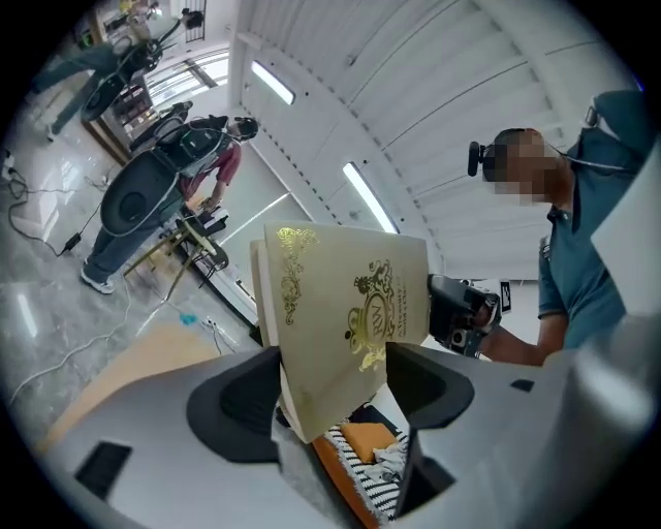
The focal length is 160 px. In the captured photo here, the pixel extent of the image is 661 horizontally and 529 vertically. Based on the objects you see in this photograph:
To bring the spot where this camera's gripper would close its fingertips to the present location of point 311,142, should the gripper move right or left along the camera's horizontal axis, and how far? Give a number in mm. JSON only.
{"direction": "left", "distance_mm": 366}

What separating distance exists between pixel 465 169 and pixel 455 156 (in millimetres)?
164

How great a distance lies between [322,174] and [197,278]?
9.434 ft

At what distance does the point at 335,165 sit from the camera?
227.8 centimetres

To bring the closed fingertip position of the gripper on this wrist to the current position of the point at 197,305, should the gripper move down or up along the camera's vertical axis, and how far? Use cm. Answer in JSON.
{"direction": "down", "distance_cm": 42.2}

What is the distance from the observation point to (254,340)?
93.21 inches

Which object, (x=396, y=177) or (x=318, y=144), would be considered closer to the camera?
(x=396, y=177)

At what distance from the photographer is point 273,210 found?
3.10 metres

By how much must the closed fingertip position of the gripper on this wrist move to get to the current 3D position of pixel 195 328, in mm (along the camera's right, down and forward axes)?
(-1404, 559, 1119)

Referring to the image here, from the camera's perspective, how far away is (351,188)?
243.0 cm

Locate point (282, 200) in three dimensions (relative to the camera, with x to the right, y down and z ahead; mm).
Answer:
(-1100, -1471, 3172)

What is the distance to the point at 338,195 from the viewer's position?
278.8cm

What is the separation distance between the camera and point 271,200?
3.07m

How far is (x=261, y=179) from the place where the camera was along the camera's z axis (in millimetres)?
2959

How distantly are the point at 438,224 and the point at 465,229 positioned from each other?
35.3cm

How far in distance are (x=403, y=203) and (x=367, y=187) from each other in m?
0.55

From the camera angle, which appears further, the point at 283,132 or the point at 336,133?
the point at 283,132

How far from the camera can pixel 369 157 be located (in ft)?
5.83

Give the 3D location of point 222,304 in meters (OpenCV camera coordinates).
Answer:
(-1.940, 0.640, 2.382)

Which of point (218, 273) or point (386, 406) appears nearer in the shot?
point (386, 406)

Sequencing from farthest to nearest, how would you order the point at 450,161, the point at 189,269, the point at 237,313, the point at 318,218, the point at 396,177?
the point at 318,218, the point at 237,313, the point at 189,269, the point at 396,177, the point at 450,161

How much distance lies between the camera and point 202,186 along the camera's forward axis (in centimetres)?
242.2

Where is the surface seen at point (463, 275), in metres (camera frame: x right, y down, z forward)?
(1.791, 0.101, 1.778)

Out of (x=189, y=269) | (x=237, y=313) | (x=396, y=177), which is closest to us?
(x=396, y=177)

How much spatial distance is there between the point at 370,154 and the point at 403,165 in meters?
0.46

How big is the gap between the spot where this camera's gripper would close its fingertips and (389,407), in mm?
1901

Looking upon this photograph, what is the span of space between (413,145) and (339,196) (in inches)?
65.04
